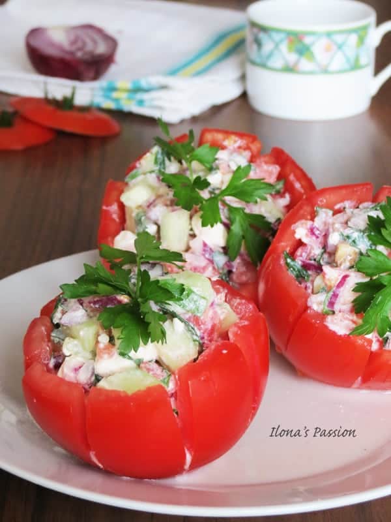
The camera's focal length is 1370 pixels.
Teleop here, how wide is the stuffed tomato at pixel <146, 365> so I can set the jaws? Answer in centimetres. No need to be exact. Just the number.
8
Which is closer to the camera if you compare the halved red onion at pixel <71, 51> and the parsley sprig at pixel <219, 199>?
parsley sprig
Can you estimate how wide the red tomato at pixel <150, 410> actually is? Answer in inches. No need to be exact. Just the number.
3
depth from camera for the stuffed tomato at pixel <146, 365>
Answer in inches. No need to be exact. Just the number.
18
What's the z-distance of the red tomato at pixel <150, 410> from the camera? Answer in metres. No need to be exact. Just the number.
0.46
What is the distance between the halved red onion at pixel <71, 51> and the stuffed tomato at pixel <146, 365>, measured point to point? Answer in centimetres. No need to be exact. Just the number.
45
